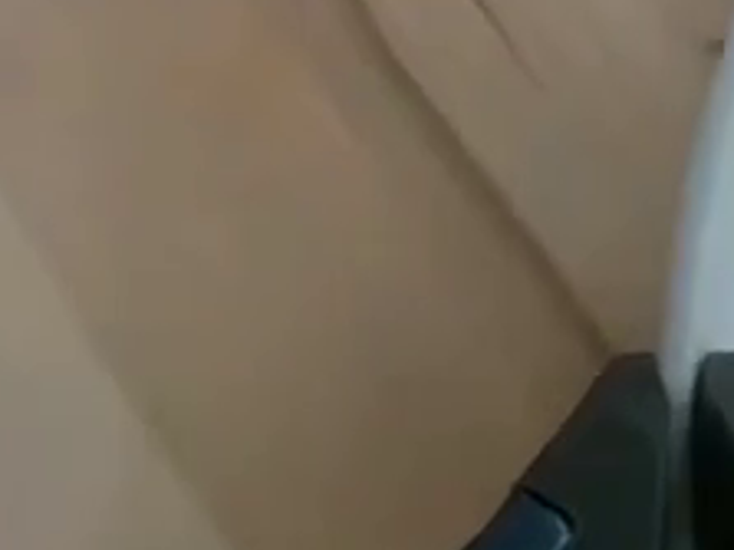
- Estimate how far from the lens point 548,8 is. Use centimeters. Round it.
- Estimated at 14 cm.
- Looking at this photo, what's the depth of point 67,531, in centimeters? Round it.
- 15 cm or so.
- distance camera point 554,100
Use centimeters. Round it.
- Close to 14 cm.
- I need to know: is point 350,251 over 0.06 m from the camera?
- yes
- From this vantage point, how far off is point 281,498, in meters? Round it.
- Estimated at 0.14 m.
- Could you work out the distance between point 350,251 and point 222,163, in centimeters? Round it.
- 2 cm or so.
